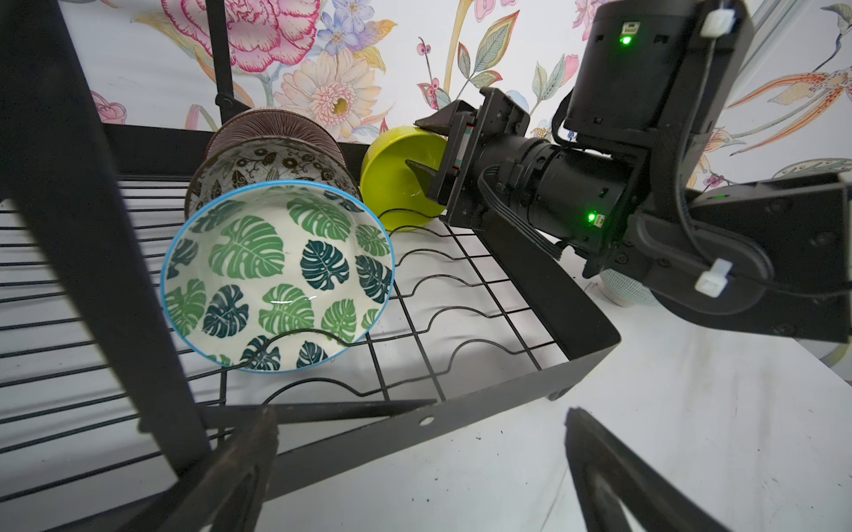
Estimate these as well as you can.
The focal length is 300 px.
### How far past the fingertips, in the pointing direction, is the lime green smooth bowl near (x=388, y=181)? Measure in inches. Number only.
11

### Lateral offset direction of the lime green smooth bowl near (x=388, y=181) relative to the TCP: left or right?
left

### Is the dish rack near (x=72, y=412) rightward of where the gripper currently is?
no

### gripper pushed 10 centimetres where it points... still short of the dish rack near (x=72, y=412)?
no

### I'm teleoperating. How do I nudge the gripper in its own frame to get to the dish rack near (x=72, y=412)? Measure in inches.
7 to the left; 2 down; 2 forward

